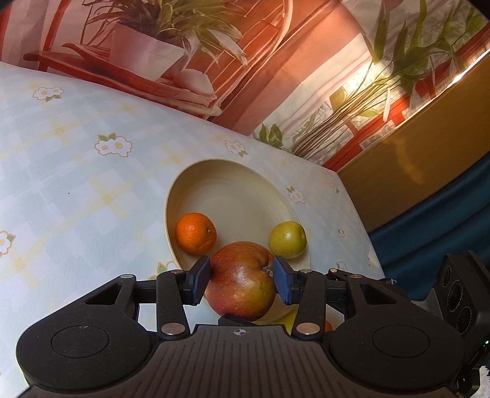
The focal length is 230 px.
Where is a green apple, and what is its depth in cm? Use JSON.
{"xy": [288, 237], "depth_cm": 26.0}
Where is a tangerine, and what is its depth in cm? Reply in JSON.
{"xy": [194, 230], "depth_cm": 19.7}
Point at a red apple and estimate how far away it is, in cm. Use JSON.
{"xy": [240, 289], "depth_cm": 14.3}
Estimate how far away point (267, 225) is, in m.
0.305
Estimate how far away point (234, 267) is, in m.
0.150
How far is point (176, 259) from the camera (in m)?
0.178
